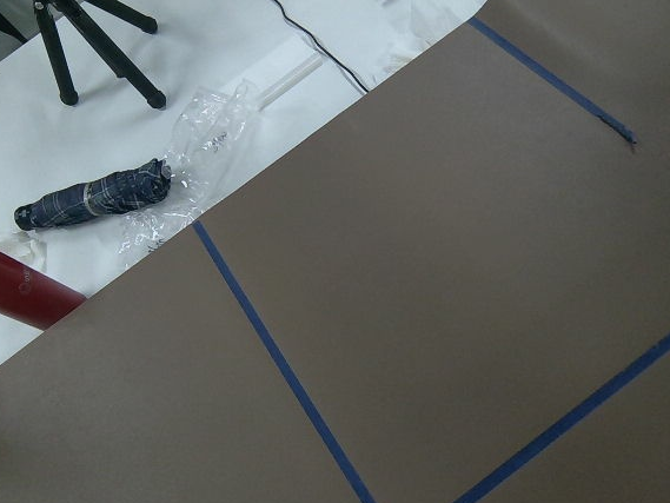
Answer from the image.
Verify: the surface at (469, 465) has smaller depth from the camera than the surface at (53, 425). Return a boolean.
true
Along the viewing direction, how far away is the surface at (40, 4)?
0.78m
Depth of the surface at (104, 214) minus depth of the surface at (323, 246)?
0.23m
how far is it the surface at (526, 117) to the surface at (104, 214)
0.59m
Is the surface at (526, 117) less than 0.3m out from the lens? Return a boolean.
false
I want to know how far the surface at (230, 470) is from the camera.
0.50m
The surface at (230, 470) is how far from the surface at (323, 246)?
0.23m
